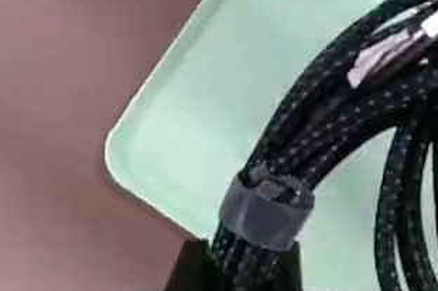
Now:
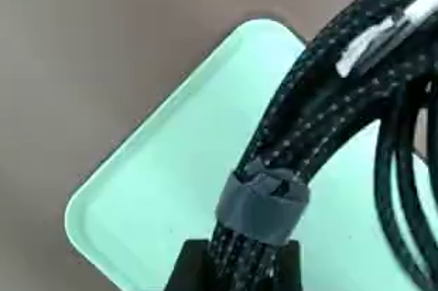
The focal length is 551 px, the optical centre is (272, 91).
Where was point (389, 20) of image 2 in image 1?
moved
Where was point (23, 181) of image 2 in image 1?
[58, 128]
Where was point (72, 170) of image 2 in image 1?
[105, 110]
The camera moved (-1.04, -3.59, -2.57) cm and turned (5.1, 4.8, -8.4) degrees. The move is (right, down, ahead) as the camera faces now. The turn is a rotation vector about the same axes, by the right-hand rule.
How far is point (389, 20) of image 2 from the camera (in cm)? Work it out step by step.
Match in image 1: it moved, so can't triangulate
Estimated depth ≈ 13.3 cm
